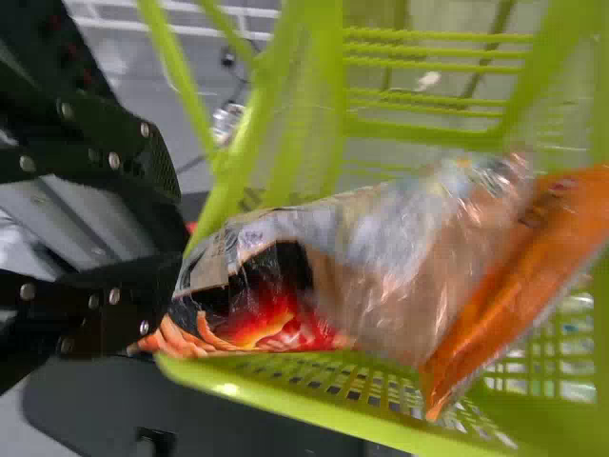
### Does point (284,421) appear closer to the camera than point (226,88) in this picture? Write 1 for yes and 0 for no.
1

